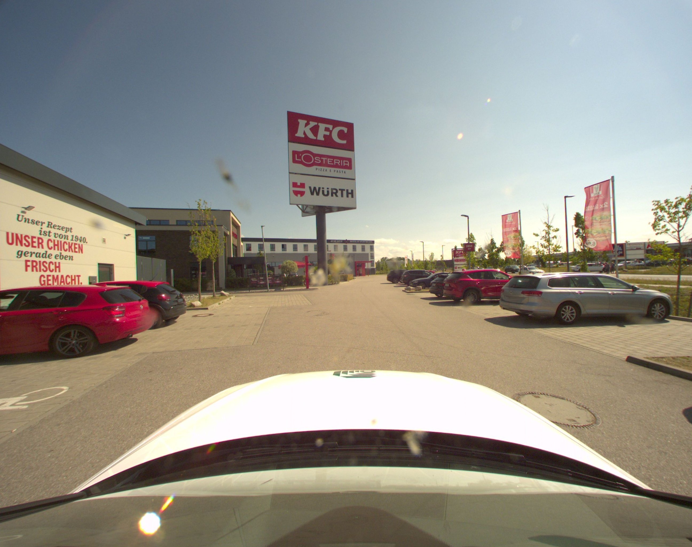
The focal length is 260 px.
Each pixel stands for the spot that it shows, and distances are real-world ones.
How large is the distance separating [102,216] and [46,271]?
468 centimetres

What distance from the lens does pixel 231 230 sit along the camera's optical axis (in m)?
32.1

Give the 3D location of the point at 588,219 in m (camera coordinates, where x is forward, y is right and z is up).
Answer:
(15.65, 14.36, 3.13)

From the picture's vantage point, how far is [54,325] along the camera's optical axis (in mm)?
5034

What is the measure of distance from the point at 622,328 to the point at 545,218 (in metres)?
14.3

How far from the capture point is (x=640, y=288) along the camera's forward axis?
7.56 metres

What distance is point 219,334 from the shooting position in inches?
273

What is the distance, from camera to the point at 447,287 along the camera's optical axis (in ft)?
41.9

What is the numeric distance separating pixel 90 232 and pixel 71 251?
1674 mm

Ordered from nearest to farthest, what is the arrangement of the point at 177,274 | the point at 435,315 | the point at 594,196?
the point at 435,315 < the point at 594,196 < the point at 177,274

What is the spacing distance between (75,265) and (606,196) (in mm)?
28096

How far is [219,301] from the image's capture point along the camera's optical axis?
15539 mm

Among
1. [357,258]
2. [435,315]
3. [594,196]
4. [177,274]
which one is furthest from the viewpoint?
[357,258]

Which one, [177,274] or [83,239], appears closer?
[83,239]

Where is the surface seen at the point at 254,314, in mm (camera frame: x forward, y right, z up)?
(10367, -3871, -1688)

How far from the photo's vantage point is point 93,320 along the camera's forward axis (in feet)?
17.2

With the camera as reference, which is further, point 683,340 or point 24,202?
point 24,202

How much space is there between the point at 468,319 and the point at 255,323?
6.90 m

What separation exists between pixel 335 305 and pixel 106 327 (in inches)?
336

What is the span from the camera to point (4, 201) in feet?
30.0

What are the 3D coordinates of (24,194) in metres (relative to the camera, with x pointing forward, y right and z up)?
(9.91, -12.49, 2.91)

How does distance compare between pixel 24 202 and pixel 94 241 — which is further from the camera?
pixel 94 241

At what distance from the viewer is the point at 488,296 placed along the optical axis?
1210cm
